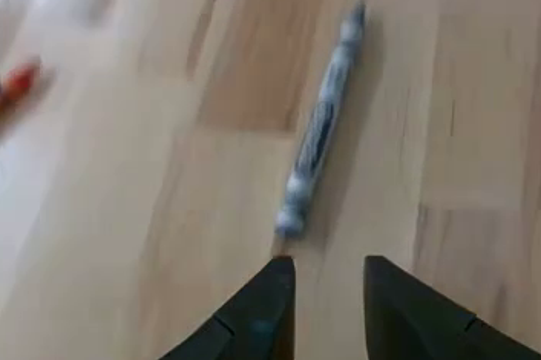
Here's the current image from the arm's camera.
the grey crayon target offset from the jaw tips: 1 millimetre left, 20 millimetres up, 69 millimetres forward
